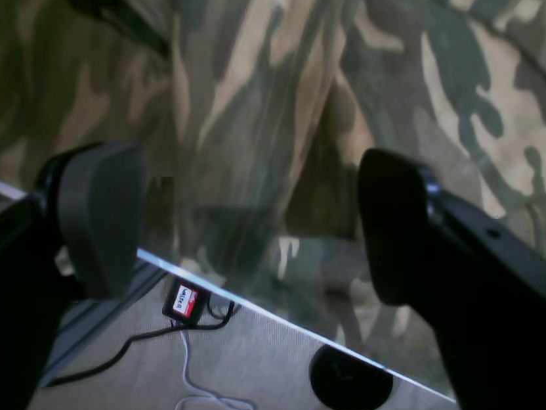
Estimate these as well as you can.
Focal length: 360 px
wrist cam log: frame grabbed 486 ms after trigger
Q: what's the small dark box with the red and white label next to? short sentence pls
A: It's next to a black cable on the grey surface.
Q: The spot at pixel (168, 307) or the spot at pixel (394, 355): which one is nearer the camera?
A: the spot at pixel (394, 355)
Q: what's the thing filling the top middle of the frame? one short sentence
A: It's a piece of camouflage-patterned fabric.
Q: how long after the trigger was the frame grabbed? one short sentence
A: The frame was grabbed 486 ms after the trigger.
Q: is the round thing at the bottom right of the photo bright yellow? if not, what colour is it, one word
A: Black
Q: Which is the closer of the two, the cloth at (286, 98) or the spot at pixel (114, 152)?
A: the spot at pixel (114, 152)
